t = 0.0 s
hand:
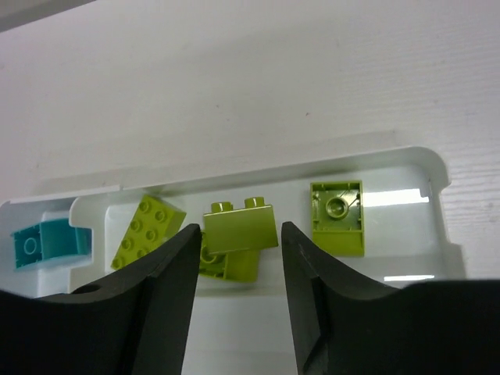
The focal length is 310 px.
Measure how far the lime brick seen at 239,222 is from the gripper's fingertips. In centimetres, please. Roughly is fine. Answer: About 1 centimetre
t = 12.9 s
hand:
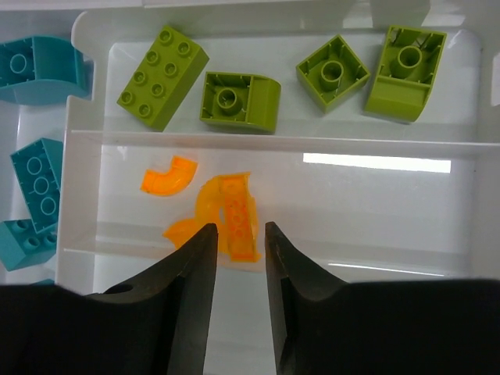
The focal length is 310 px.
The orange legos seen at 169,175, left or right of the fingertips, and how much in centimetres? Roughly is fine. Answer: 5 centimetres left
